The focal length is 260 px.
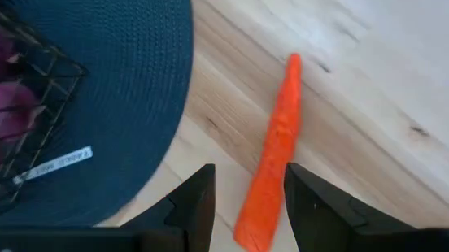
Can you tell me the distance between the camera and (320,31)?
0.586ft

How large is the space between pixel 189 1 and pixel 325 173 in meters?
0.161

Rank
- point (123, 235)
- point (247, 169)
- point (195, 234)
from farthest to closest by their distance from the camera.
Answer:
point (247, 169) → point (195, 234) → point (123, 235)

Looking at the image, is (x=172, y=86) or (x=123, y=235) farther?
(x=172, y=86)

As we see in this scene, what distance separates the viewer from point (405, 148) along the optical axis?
175mm

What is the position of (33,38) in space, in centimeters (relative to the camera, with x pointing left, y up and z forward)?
(17.0, 7.8, 23.4)

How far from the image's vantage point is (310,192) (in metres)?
0.077

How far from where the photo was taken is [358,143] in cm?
18.2

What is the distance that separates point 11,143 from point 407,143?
11.71 inches

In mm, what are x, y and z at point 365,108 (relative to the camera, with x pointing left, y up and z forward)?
(-96, 12, 178)

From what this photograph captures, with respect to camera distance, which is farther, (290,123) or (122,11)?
(122,11)

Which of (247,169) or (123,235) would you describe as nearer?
(123,235)

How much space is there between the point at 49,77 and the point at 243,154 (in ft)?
0.605

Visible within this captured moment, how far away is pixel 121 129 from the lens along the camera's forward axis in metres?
0.225

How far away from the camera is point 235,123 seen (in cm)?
20.2

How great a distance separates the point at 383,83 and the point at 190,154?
14.9cm

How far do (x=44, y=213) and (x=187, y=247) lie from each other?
26.9 centimetres

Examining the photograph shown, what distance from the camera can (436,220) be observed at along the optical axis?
0.576 feet

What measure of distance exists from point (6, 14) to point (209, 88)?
7.86 inches

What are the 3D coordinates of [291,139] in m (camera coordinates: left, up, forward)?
(-0.045, -0.009, 0.178)

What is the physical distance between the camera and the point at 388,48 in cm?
17.0

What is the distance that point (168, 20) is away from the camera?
0.202 m

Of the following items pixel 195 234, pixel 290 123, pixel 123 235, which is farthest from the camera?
pixel 290 123
